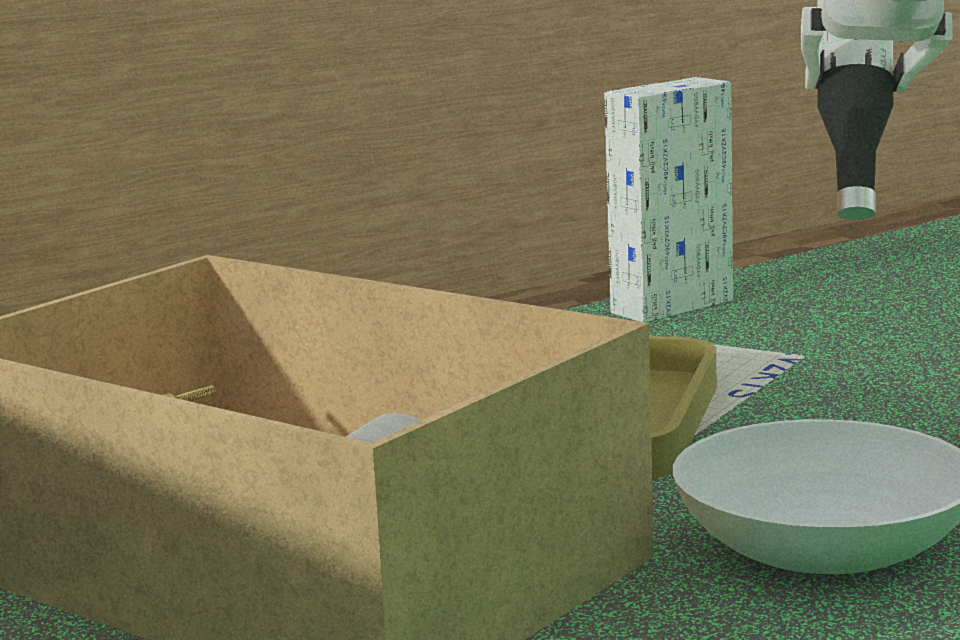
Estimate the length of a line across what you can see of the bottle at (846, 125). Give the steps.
Actual span ≈ 4.7 cm
Endpoints: (825, 125), (885, 125)
Span in the image = 885 − 825 = 60 px
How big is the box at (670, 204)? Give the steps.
Actual span ≈ 16.8 cm
Endpoints: (667, 82), (673, 315)
Span in the image = √((673 − 667)² + (315 − 82)²) = 233 px
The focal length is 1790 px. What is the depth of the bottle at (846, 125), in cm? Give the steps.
Depth = focal length × actual span ÷ span in the image = 1790 × 4.7 ÷ 60 = 140.2 cm
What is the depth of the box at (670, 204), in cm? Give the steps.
Depth = focal length × actual span ÷ span in the image = 1790 × 16.8 ÷ 233 = 129.1 cm
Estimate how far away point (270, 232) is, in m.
4.11
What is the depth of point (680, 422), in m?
1.00
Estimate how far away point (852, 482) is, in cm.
92.7
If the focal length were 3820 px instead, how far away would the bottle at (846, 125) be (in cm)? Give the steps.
Depth = focal length × actual span ÷ span in the image = 3820 × 4.7 ÷ 60 = 299.2 cm
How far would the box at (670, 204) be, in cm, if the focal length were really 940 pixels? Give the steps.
Depth = focal length × actual span ÷ span in the image = 940 × 16.8 ÷ 233 = 67.8 cm
